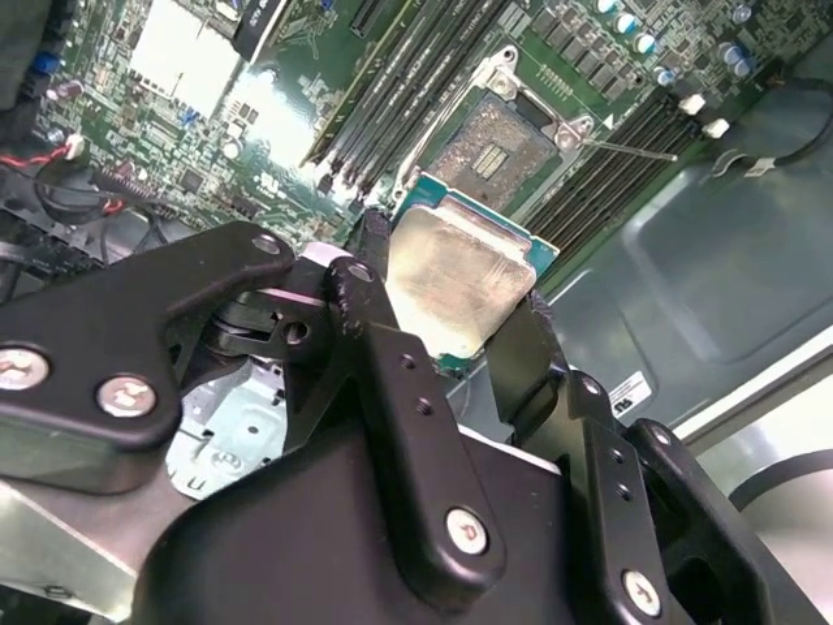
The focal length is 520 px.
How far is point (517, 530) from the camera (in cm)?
7.5
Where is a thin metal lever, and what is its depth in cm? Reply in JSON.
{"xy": [650, 154], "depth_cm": 28.5}
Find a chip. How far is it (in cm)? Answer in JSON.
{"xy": [461, 280], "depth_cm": 14.5}
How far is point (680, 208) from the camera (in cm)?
28.5
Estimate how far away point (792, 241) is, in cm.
21.5
